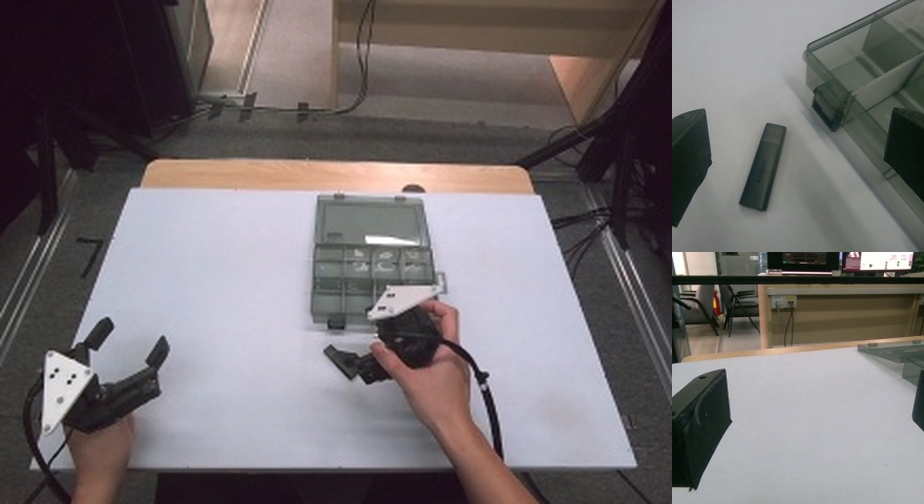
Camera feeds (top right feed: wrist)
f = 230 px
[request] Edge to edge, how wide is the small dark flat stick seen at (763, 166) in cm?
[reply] 1.6 cm.
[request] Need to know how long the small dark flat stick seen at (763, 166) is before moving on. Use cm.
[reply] 6.1 cm.
